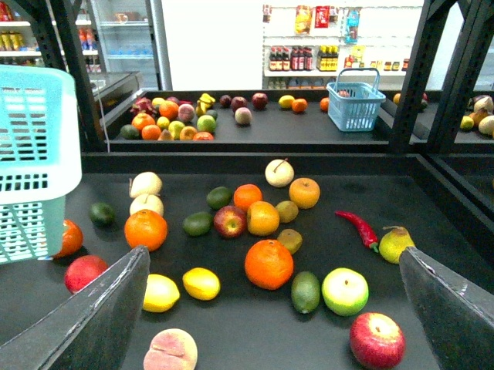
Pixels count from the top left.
[request] In this photo, which way should my eyes move to go from the black shelf deck at (232,332) to the red chili at (364,230), right or left?
[reply] Right.
[request] Suppose something hits the deeper golden lemon at (201,283) on the side opposite the red apple at (377,339). Does the deeper golden lemon at (201,283) move right or left in the image?
[reply] Right.
[request] Suppose the picture is mirrored left-to-right. Is the black shelf deck at (232,332) then to the right or left of the red apple at (377,339)?
[reply] Right.
[request] If you nudge a selection box from the deeper golden lemon at (201,283) to the green-white apple at (345,291) on this image using arrow keys, do you press left or right?
[reply] Right.
[request] Suppose the gripper picks items starting from the bottom of the frame and working up. Which of the red chili at (364,230) or the green-white apple at (345,291) does it pick first?
[reply] The green-white apple.
[request] Treating the picture as a map oriented with south at the top, which is further south: the red chili at (364,230) or the green-white apple at (345,291)?
[reply] The red chili.
